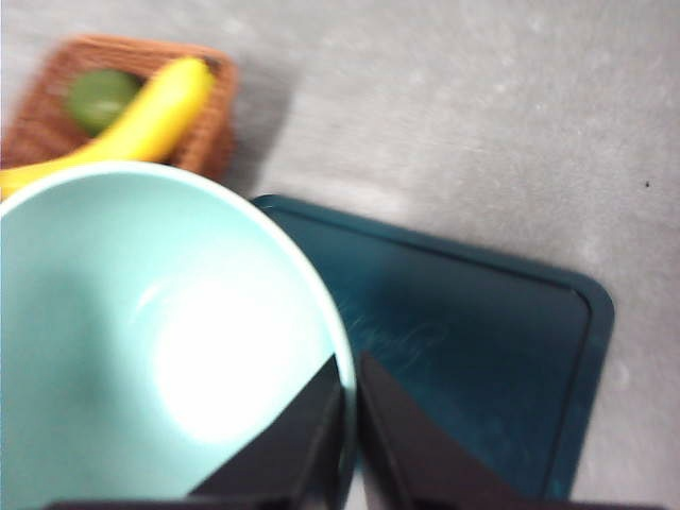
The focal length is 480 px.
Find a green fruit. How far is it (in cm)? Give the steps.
Position in the image: (97, 96)
Opposite edges: (74, 120), (123, 71)
Apparent size = sqrt((123 - 74)^2 + (120 - 71)^2) = 69 px
Actual size ≈ 5.5 cm
Depth = focal length * actual size / apparent size = 480 * 5.5 / 69 = 38.3 cm
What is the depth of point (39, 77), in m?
0.40
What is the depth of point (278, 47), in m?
0.43
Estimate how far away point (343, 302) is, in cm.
33.0
